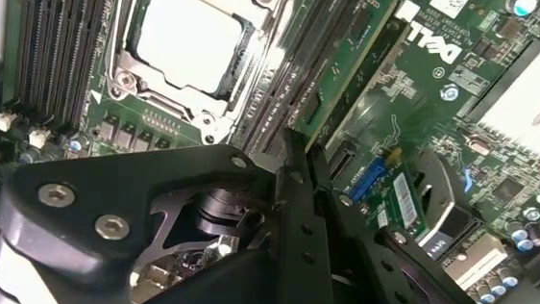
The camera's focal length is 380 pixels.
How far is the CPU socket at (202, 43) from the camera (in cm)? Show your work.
Actual size ≈ 7.7 cm
Edge pixels: (111, 30), (269, 53)
Size in the image = √((269 − 111)² + (53 − 30)²) = 160 px
Distance from the camera = focal length × actual size / size in the image = 380 × 7.7 / 160 = 18.3 cm
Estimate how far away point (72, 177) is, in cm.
7.9
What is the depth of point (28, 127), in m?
0.208
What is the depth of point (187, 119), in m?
0.204
